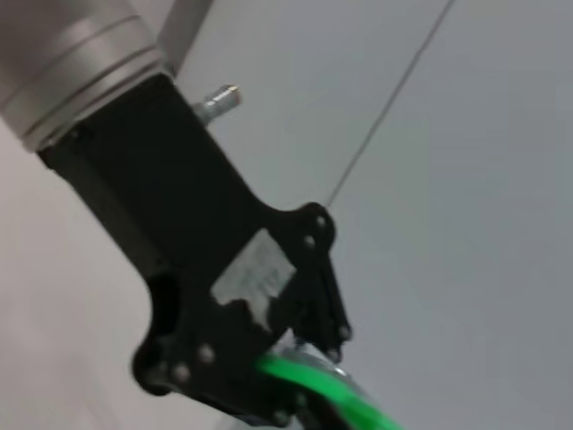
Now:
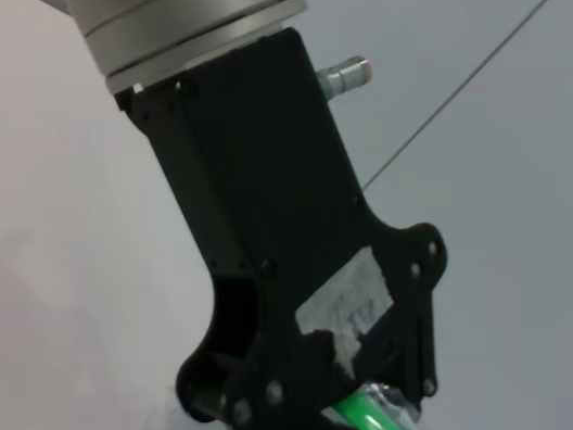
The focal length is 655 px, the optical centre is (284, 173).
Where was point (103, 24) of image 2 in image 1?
[9, 99]
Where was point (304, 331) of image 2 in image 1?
[221, 302]
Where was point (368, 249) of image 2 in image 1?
[264, 230]
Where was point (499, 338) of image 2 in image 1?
[465, 318]
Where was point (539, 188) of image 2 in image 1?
[468, 175]
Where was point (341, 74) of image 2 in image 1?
[215, 101]
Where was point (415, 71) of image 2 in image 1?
[343, 97]
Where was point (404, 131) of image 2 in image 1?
[345, 153]
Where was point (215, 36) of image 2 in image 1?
[94, 90]
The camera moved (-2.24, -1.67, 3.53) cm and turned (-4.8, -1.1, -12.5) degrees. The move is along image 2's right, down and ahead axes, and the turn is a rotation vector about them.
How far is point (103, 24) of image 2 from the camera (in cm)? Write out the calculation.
Match in image 1: (9, 99)
Lens distortion: small
Without the rotation = (9, 99) rotated by (4.8, 1.1, 12.5) degrees = (48, -13)
Disparity in x = 48 - 103 = -55 px
Pixels from centre = 48 - 284 = -236 px
Depth = (focal length * move right - pixels from centre * move ahead) / disparity = (655 * (-2.24) - (-236) * 3.53) / (-55) = (-1467.2 - (-833.08)) / (-55) = -634.12 / (-55) = 11.5 cm
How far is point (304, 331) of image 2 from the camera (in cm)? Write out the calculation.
Match in image 1: (221, 302)
Lens distortion: small
Without the rotation = (221, 302) rotated by (4.8, 1.1, 12.5) degrees = (214, 231)
Disparity in y = 231 - 331 = -100 px
Pixels from centre = 231 - 173 = 58 px
Depth = (focal length * move down - pixels from centre * move ahead) / disparity = (655 * (-1.67) - 58 * 3.53) / (-100) = (-1093.85 - 204.74) / (-100) = -1298.59 / (-100) = 13.0 cm
